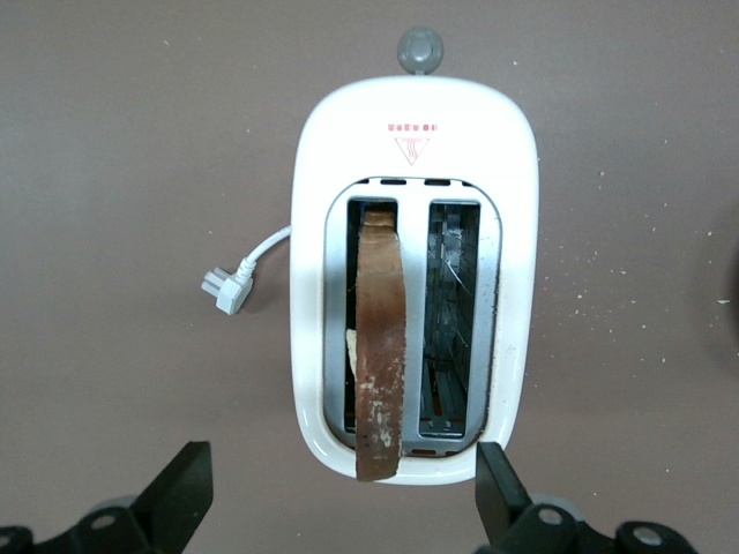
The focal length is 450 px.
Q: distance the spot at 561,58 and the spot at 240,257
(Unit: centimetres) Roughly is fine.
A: That's roughly 31 cm.
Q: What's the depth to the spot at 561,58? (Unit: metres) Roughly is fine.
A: The spot at 561,58 sits about 0.35 m away.
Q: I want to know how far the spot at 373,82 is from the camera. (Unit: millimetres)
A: Its depth is about 223 mm.
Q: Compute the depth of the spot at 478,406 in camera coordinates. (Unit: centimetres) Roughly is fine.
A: Looks like 24 cm.
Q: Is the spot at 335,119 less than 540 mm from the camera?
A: Yes
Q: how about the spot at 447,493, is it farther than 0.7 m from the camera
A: No
